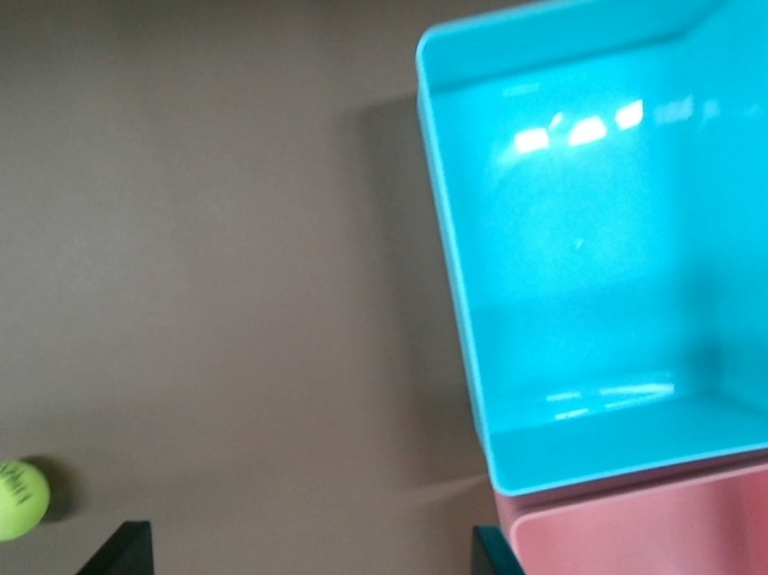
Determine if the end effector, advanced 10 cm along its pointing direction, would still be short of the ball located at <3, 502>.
Yes.
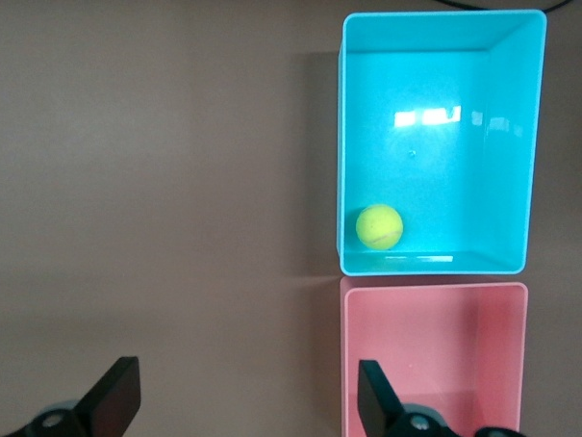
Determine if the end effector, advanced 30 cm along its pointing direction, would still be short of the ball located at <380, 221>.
Yes.
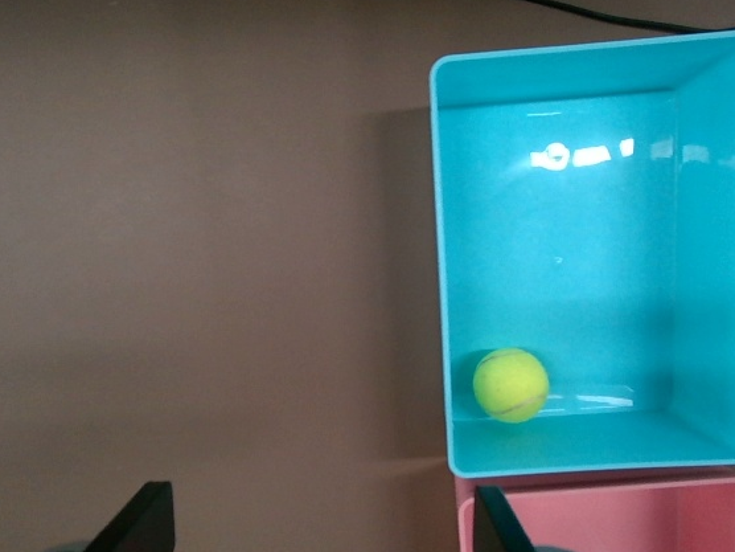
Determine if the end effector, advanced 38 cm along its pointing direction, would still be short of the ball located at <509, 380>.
No.
